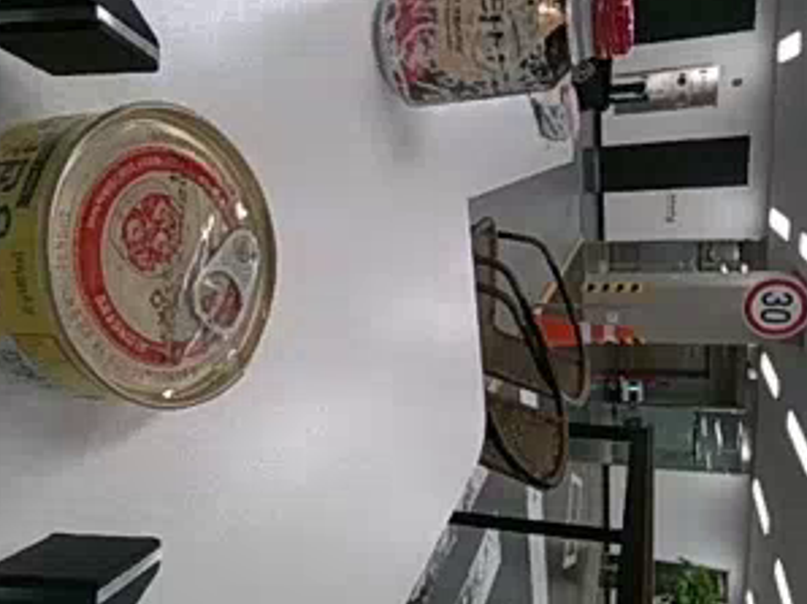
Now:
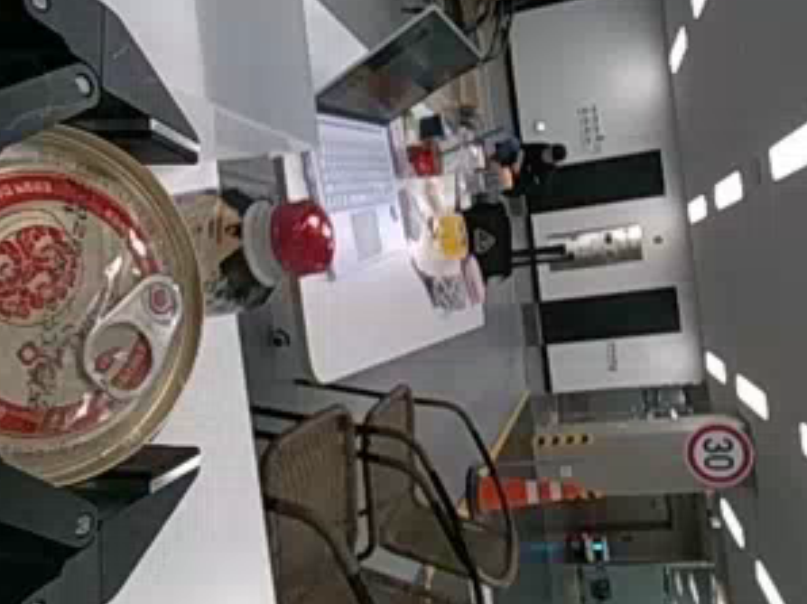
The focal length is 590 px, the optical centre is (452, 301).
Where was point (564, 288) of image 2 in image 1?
[628, 133]
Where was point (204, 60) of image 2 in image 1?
out of view
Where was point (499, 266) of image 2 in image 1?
[594, 99]
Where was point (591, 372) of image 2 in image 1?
[647, 222]
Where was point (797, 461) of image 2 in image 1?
out of view
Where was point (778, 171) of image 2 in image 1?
out of view
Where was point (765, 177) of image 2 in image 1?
out of view
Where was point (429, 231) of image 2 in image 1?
hidden
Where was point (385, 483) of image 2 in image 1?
hidden
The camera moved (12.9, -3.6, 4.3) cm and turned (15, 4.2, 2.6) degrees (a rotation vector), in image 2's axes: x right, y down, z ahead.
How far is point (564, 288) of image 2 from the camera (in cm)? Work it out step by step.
Match in image 1: (628, 133)
Lens distortion: small
Corrected for the turn = (628, 133) rotated by (-15, -4.2, -2.6) degrees = (572, 287)
Parallax in x = 572 - 564 = 8 px, too small to triangulate
Depth by eye: about 847.3 cm
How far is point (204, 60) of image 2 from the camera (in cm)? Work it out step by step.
Match in image 1: out of view, so can't triangulate
Depth by eye: about 43.2 cm
